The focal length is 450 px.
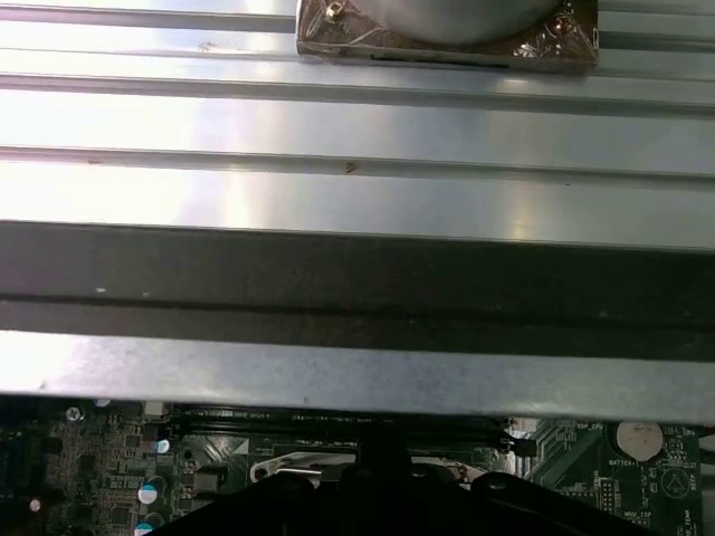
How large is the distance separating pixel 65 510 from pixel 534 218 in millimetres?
255

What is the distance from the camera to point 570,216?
0.230 meters

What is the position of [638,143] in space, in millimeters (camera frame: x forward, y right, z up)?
(235, 152, 70)

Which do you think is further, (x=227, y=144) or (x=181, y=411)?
(x=227, y=144)

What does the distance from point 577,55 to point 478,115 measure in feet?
0.195

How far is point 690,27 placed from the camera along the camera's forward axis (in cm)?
24.5

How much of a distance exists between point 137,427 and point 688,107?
320mm

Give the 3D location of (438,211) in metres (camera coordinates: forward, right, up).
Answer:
(0.230, 0.043, 0.032)

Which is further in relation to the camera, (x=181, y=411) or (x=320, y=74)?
(x=320, y=74)

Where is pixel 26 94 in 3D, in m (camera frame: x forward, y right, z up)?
(0.232, -0.174, 0.095)

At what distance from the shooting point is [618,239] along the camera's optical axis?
229 millimetres

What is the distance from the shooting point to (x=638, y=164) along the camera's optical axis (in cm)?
23.4

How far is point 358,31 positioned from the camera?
23.0cm

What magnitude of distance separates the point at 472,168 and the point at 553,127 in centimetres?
5.0

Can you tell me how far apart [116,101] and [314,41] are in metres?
0.109

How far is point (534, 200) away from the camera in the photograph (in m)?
0.232

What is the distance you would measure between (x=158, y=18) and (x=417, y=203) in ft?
0.574

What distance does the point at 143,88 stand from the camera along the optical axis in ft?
0.769

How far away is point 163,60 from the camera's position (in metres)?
0.237

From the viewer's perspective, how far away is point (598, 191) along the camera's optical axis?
0.233 metres

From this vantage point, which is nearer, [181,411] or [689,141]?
[181,411]
